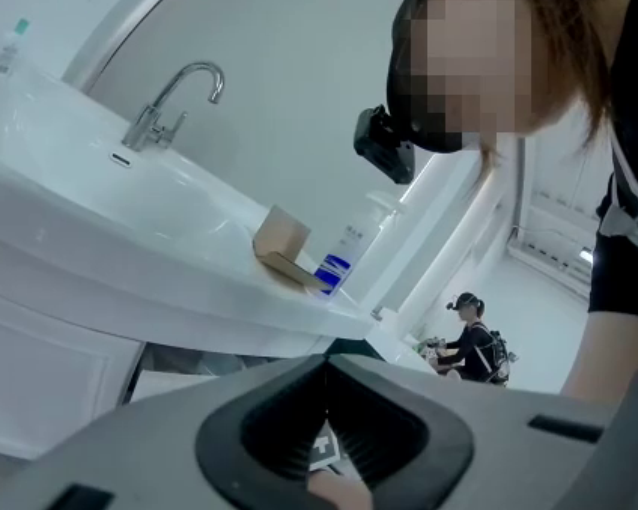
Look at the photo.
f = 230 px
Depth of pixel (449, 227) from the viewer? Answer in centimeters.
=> 211.7 centimeters
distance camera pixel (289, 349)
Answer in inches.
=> 16.0 inches
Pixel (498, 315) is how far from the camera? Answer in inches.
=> 127.1 inches
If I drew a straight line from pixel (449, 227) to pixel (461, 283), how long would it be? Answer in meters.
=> 1.125 meters
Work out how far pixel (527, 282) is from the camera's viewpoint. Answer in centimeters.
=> 309.6 centimeters
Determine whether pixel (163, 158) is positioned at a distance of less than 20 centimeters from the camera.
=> no
